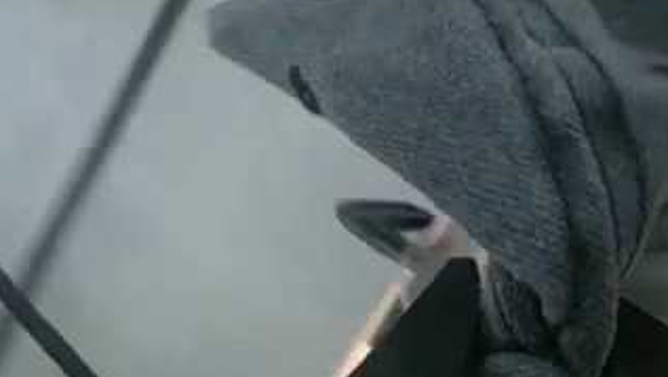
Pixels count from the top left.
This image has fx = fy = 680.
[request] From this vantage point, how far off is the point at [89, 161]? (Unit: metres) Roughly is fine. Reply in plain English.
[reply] Relative to the camera, the point at [89, 161] sits at a depth of 1.90 metres.
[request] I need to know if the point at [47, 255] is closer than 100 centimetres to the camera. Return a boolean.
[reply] false
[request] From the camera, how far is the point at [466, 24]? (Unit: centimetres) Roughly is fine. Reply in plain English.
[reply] The distance from the camera to the point at [466, 24] is 9 centimetres.
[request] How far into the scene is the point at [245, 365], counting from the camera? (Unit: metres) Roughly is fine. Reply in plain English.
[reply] The point at [245, 365] has a depth from the camera of 1.63 metres.
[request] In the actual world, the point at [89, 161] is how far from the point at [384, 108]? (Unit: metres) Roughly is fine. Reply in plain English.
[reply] In the real scene, the point at [89, 161] and the point at [384, 108] are separated by 1.92 metres, point to point.
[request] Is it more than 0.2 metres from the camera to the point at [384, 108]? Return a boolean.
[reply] false
